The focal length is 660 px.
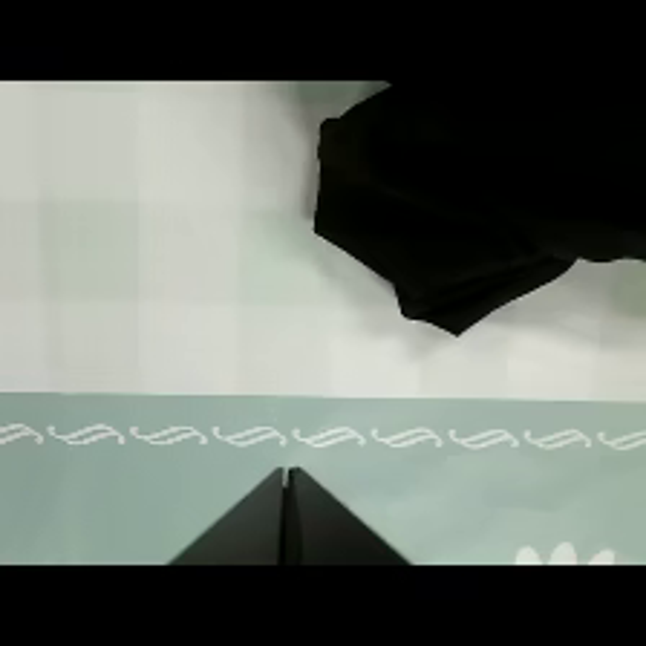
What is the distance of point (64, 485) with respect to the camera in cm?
31.8

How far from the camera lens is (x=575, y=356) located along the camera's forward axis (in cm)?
31.9

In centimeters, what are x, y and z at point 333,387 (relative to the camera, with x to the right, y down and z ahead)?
(2.5, 1.4, 31.7)

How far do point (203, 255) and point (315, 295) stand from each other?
0.054 m

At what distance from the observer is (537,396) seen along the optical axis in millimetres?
324

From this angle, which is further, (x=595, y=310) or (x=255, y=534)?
(x=595, y=310)

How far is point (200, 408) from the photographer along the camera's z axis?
31.4cm

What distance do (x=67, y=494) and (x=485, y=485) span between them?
0.680 feet

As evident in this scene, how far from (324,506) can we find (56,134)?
0.649 ft

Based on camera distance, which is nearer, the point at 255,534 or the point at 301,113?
the point at 255,534

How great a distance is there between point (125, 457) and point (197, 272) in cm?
9.6

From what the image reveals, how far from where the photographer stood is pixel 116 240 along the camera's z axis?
0.288m

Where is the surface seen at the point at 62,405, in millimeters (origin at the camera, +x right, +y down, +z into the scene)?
(-102, 22, 307)

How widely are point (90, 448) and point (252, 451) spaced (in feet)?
0.252

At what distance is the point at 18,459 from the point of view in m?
0.312

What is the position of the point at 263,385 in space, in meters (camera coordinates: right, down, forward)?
(-0.008, 0.012, 0.314)

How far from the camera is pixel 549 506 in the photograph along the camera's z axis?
1.117ft

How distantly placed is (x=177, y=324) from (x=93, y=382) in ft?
0.156

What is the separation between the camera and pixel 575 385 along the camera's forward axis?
0.324 metres

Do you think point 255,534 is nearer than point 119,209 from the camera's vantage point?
Yes

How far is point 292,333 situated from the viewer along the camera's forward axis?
0.307 m
